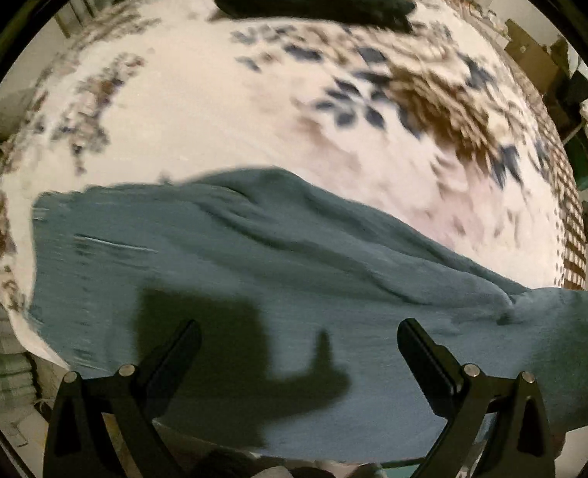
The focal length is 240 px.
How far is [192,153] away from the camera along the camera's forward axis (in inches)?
5.34

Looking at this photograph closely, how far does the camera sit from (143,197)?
0.423 ft

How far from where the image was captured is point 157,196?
5.12 inches

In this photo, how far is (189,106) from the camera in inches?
5.40

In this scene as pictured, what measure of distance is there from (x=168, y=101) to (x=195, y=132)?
0.041m

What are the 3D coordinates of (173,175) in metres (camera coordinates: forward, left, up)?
(0.135, 0.078, 0.042)

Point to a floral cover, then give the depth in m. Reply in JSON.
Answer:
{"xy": [228, 116], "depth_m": 0.142}

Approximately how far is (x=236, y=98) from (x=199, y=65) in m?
0.048

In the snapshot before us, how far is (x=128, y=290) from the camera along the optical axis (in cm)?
11.8

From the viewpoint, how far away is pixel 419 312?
14.2cm

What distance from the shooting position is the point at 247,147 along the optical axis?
0.142 metres

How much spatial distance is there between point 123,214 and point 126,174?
1.15 inches

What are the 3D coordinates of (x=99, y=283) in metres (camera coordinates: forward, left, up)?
(0.115, 0.129, -0.028)

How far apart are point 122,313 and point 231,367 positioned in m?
0.077

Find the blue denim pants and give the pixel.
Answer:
(258,273)

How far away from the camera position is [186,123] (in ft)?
0.447
